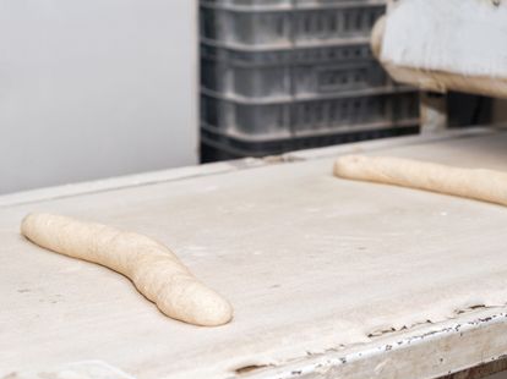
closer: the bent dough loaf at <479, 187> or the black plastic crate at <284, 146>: bent dough loaf
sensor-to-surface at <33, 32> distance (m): 2.9
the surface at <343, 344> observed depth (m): 2.2
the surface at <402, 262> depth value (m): 2.4
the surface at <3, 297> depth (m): 2.3
